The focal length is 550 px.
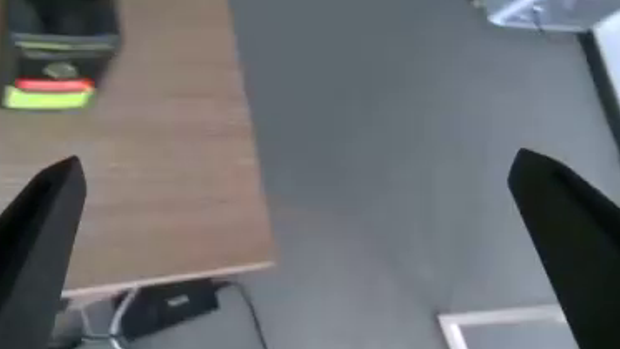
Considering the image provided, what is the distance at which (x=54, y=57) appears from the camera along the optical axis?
0.302 m

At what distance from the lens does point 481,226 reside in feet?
5.859

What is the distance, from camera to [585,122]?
2.382 m

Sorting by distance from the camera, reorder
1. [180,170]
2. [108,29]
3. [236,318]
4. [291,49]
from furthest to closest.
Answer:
[291,49]
[236,318]
[180,170]
[108,29]

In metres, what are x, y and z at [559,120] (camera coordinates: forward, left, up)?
(2.258, -0.976, 0.211)

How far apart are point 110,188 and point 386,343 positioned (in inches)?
46.57

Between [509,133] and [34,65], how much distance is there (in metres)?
1.940

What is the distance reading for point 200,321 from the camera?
1.141 m

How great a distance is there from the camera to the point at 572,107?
235.7 cm

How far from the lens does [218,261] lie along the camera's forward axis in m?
0.406

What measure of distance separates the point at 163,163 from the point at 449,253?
4.539 feet

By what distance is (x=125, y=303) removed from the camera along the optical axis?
1023mm

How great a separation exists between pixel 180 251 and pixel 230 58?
0.592 ft

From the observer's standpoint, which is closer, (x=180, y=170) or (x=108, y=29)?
(x=108, y=29)

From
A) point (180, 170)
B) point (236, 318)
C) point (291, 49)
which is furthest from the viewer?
point (291, 49)

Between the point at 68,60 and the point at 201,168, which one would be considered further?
the point at 201,168

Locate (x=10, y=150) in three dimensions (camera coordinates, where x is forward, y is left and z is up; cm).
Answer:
(34.2, 20.0, 1.6)

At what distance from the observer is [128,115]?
400 millimetres

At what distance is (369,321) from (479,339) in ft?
1.432

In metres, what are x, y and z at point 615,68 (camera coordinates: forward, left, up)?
(2.610, -1.369, 0.473)

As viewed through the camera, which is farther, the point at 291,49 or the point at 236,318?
the point at 291,49

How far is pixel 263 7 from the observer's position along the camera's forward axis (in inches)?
60.38

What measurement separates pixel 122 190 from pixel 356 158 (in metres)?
1.204
